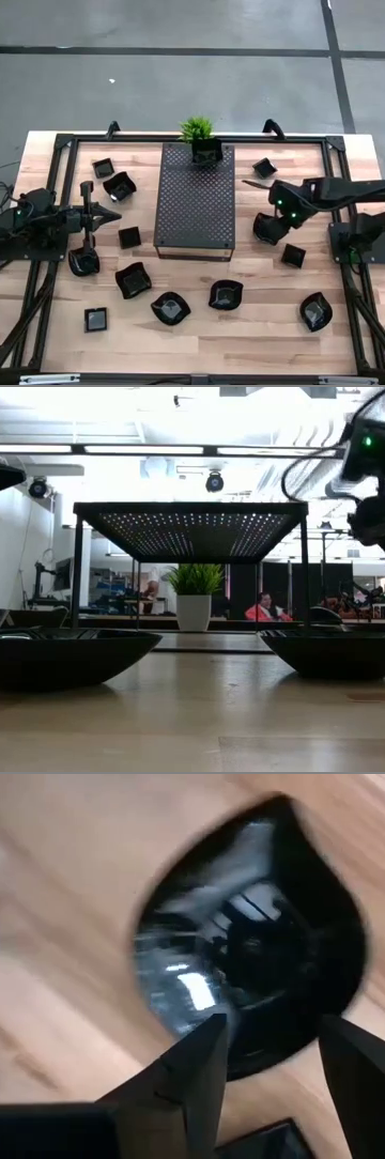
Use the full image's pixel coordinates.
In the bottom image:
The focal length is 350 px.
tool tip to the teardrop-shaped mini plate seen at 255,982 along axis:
2.9 cm
